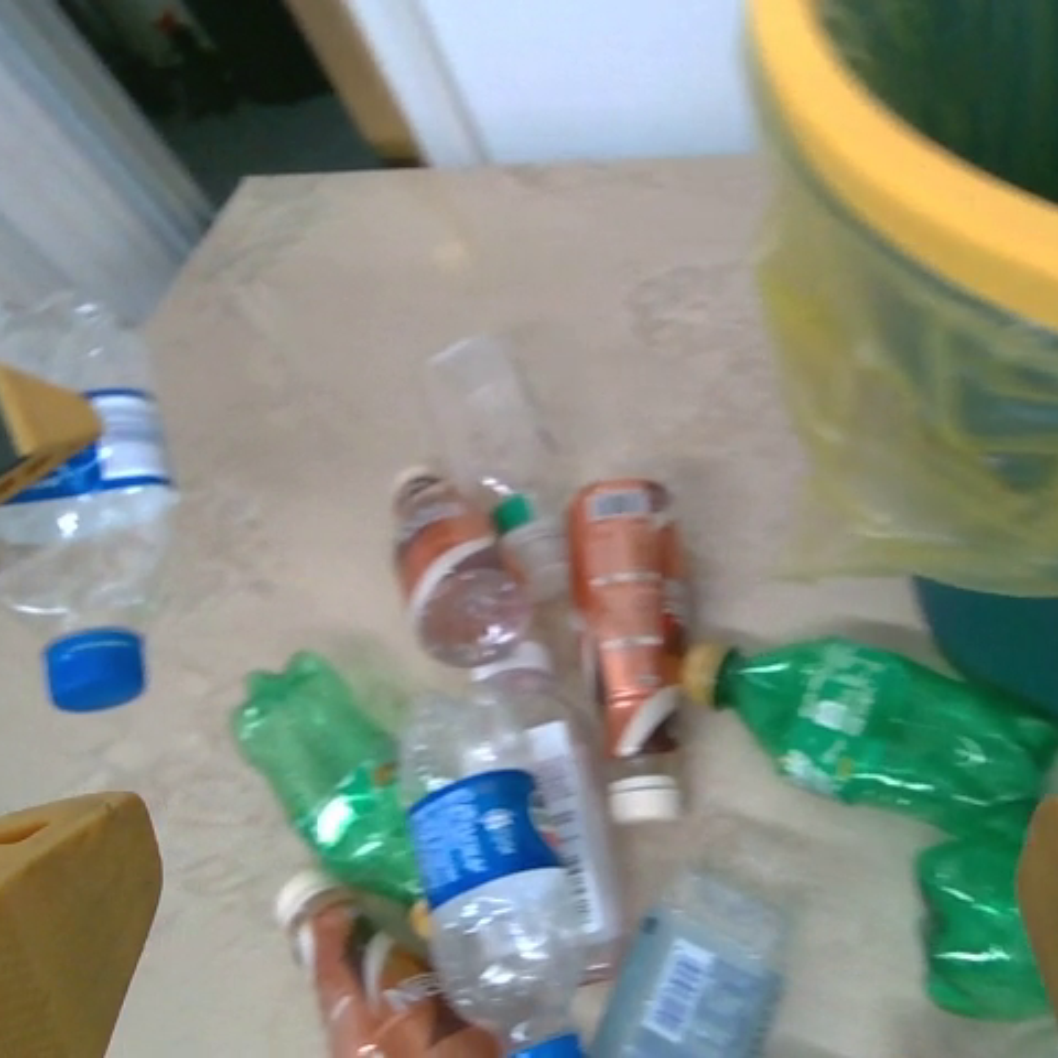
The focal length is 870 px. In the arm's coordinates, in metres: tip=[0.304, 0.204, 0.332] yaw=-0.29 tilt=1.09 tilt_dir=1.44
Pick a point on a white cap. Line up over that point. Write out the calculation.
White cap: pixel (646, 799)
Spot straight below the gripper: (819, 1035)
Error right in the image ≈ -0.060 m
Error up in the image ≈ 0.091 m
Image right, in the arm's axes = (cos(yaw), sin(yaw)) = (cos(-0.29), sin(-0.29)) = (0.958, -0.286)
Image up, in the arm's axes = (-sin(yaw), cos(yaw)) = (0.286, 0.958)
Move = error right × image right + error up × image up = -0.060 × (0.958, -0.286) + 0.091 × (0.286, 0.958) = (-0.031, 0.104) m
Target = tip + move = (0.304, 0.204) + (-0.031, 0.104) = (0.273, 0.308) m
Distance to move = √((-0.031)² + 0.104²) = 0.109 m
Lined up to begin with (within 0.02 m)? 0.109 ≥ 0.02, so no
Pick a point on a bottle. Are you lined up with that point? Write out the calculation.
Bottle: pixel (73, 549)
Spot straight below the gripper: (819, 1035)
Error right in the image ≈ -0.219 m
Error up in the image ≈ 0.136 m
Image right, in the arm's axes = (cos(yaw), sin(yaw)) = (cos(-0.29), sin(-0.29)) = (0.958, -0.286)
Image up, in the arm's axes = (-sin(yaw), cos(yaw)) = (0.286, 0.958)
Move = error right × image right + error up × image up = -0.219 × (0.958, -0.286) + 0.136 × (0.286, 0.958) = (-0.171, 0.193) m
Target = tip + move = (0.304, 0.204) + (-0.171, 0.193) = (0.133, 0.397) m
Distance to move = √((-0.171)² + 0.193²) = 0.258 m
Lined up (within 0.02 m)? 0.258 ≥ 0.02, so no
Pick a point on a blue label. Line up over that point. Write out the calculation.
Blue label: pixel (477, 836)
Spot straight below the gripper: (819, 1035)
Error right in the image ≈ -0.110 m
Error up in the image ≈ 0.061 m
Image right, in the arm's axes = (cos(yaw), sin(yaw)) = (cos(-0.29), sin(-0.29)) = (0.958, -0.286)
Image up, in the arm's axes = (-sin(yaw), cos(yaw)) = (0.286, 0.958)
Move = error right × image right + error up × image up = -0.110 × (0.958, -0.286) + 0.061 × (0.286, 0.958) = (-0.088, 0.090) m
Target = tip + move = (0.304, 0.204) + (-0.088, 0.090) = (0.216, 0.294) m
Distance to move = √((-0.088)² + 0.090²) = 0.126 m
Lined up to begin with (within 0.02 m)? 0.126 ≥ 0.02, so no
